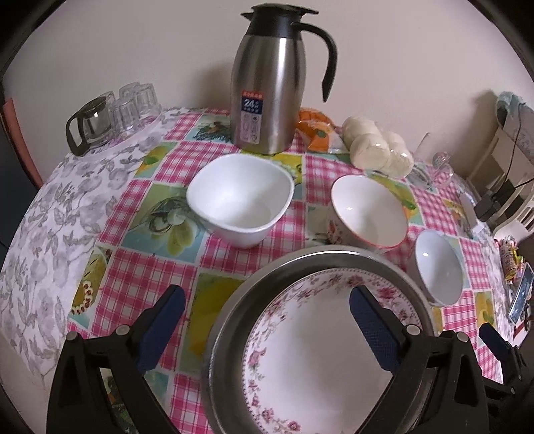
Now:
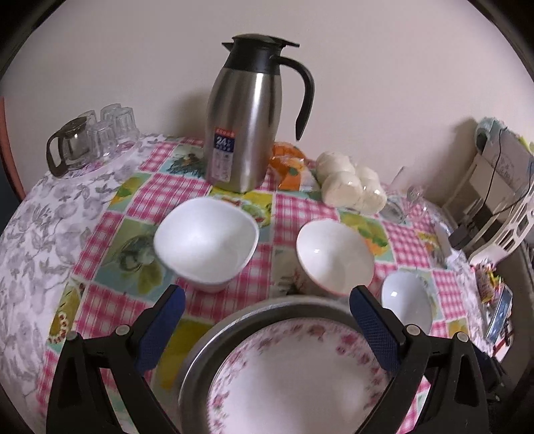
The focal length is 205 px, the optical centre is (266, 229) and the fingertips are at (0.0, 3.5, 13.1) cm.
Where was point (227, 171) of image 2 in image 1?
[256, 133]
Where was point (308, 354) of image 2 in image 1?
[347, 306]
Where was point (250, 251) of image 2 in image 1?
[285, 203]
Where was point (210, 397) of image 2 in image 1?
[246, 353]
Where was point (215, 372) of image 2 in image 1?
[252, 326]
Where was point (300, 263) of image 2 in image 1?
[336, 213]
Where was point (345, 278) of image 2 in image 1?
[378, 235]
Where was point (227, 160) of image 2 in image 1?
[256, 121]
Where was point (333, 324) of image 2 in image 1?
[371, 276]
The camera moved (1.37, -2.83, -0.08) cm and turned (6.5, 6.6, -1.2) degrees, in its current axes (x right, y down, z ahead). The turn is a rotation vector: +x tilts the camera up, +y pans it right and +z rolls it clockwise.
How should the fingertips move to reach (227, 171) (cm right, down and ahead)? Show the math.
Match in image 1: (256, 133)
Lens distortion: too large to triangulate
Depth by eye ≈ 33.6 cm
Right of the camera ≈ -6.6 cm
Down from the camera ≈ -9.9 cm
Offset = (right, down, depth) − fingertips = (-6.6, -9.9, 33.6) − (0.0, 3.5, 13.1) = (-6.6, -13.4, 20.5) cm
Between the fingers? no
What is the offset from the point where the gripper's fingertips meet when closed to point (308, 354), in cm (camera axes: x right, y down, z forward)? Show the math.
Match in image 1: (347, 306)
Lens distortion: too large to triangulate
Depth by eye ≈ 18.4 cm
Right of the camera ≈ 4.5 cm
Down from the camera ≈ 13.1 cm
Offset = (right, down, depth) − fingertips = (4.5, 13.1, 18.4) − (0.0, 3.5, 13.1) = (4.5, 9.6, 5.3) cm
Between the fingers? no
